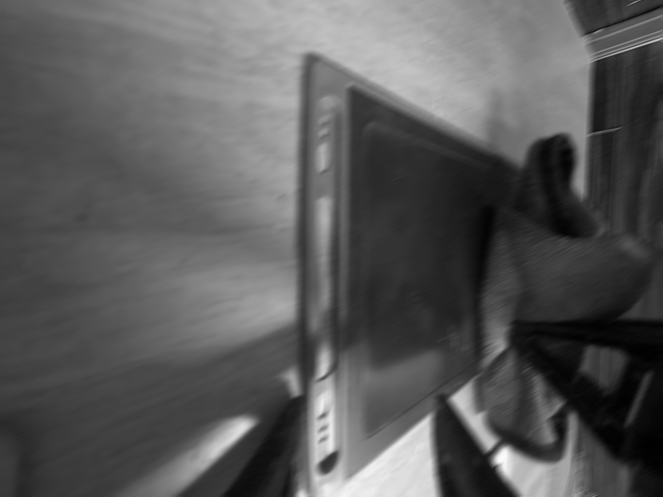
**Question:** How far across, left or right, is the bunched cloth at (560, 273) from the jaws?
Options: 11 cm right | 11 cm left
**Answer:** 11 cm right

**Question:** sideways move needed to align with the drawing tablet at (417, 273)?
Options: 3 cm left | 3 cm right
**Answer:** 3 cm right

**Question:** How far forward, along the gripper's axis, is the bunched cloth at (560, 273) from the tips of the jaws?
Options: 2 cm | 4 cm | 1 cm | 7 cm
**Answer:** 7 cm

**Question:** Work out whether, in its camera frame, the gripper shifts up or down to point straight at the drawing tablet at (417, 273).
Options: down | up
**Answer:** up

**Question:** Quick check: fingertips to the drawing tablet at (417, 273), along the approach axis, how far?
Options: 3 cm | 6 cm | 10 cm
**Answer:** 6 cm

